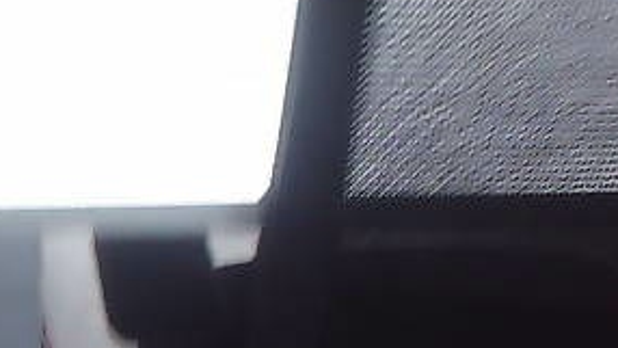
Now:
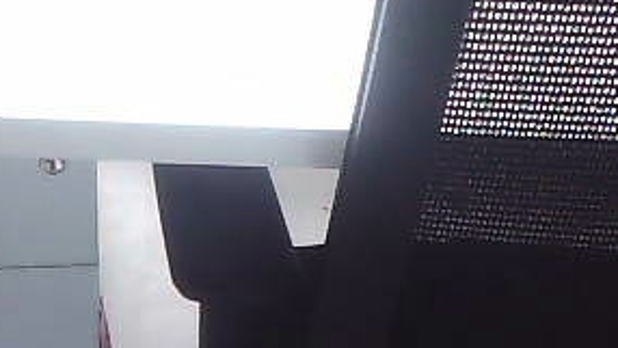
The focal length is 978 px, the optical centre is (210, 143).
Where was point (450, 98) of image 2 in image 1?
[348, 180]
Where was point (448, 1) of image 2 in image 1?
[340, 102]
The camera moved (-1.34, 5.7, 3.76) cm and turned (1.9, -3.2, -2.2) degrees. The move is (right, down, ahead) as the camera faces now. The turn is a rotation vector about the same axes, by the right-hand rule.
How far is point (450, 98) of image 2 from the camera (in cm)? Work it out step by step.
In image 1: (348, 180)
Lens distortion: small
Corrected for the turn = (348, 180) rotated by (-1.9, 3.2, 2.2) degrees = (402, 219)
Parallax in y = 219 - 98 = 121 px
Pixels from centre = 219 - 143 = 76 px
Depth = (focal length * move down - pixels from centre * move ahead) / parallax = (978 * 5.7 - 76 * 3.76) / 121 = (5574.6 - 285.76) / 121 = 5288.84 / 121 = 43.7 cm
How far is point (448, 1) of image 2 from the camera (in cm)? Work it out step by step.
In image 1: (340, 102)
Lens distortion: small
Corrected for the turn = (340, 102) rotated by (-1.9, 3.2, 2.2) degrees = (397, 140)
Parallax in y = 140 - 1 = 139 px
Pixels from centre = 140 - 143 = -3 px
Depth = (focal length * move down - pixels from centre * move ahead) / parallax = (978 * 5.7 - (-3) * 3.76) / 139 = (5574.6 - (-11.28)) / 139 = 5585.88 / 139 = 40.2 cm
